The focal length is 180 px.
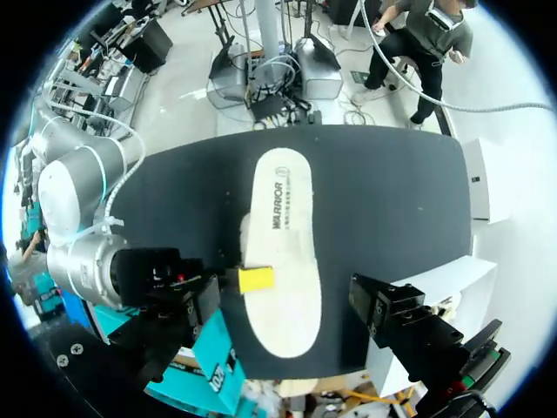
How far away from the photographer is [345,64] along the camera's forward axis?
1090 millimetres

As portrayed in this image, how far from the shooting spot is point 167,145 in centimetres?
115.1

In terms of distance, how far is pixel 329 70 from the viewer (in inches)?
30.83

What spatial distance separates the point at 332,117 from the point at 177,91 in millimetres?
1335

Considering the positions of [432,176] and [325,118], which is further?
[325,118]

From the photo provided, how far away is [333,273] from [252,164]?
292mm

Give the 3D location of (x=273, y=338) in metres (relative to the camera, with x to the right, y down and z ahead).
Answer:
(-0.011, 0.140, 0.174)

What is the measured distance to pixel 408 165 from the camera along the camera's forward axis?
0.364 metres

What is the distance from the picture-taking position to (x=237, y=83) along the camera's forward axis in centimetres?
81.0

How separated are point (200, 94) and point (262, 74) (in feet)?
2.003

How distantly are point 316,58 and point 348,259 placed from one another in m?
1.091

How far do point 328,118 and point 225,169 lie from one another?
2.937 feet

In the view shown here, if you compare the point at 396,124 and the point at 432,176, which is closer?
the point at 432,176

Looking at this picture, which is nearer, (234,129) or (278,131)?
(278,131)

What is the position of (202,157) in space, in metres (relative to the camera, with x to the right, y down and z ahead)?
(-0.188, -0.132, 0.384)

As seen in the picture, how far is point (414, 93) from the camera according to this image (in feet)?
3.469

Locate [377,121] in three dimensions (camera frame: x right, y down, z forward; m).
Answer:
(0.683, -0.676, 1.094)

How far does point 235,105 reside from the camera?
102.0 cm

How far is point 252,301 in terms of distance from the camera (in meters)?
0.180

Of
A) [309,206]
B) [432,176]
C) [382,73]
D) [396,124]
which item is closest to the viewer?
[309,206]

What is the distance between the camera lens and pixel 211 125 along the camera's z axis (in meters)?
1.123

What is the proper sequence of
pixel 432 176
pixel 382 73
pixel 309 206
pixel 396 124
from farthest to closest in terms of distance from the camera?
pixel 396 124 → pixel 382 73 → pixel 432 176 → pixel 309 206

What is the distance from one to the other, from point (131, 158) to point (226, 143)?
1.487 m
